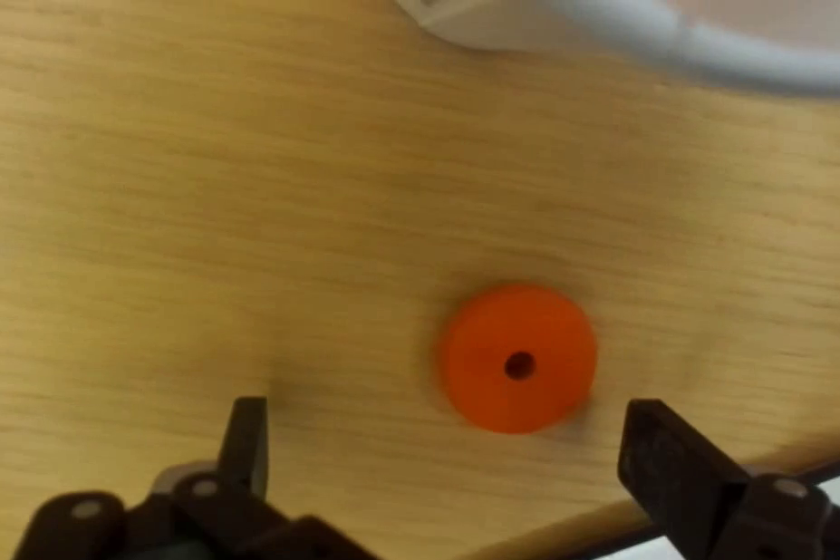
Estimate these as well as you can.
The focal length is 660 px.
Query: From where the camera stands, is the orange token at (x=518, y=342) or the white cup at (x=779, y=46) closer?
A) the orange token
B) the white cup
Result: B) the white cup
